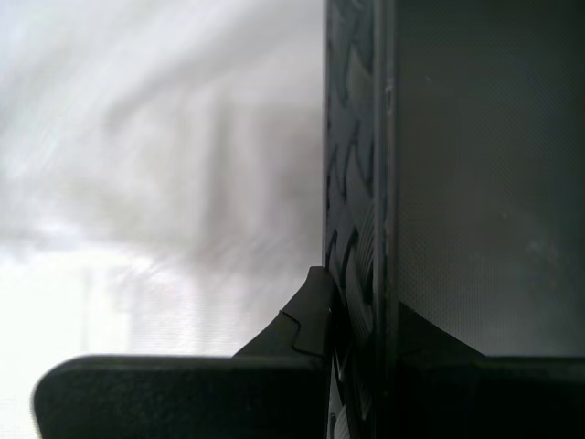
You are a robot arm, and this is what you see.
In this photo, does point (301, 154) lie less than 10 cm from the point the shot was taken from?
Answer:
no
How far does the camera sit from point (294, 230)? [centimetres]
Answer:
18.4 cm
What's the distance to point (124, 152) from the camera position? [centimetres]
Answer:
17.9 cm
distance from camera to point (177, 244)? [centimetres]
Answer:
17.7 cm
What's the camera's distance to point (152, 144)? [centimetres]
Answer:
18.0 cm
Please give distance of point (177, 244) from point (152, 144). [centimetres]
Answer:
5.2 cm
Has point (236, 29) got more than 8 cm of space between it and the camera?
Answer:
yes
